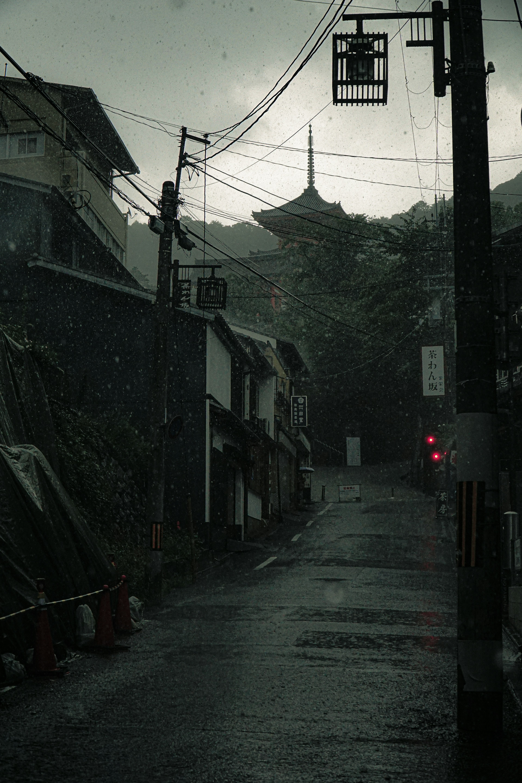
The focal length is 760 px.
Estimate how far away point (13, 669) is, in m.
7.910
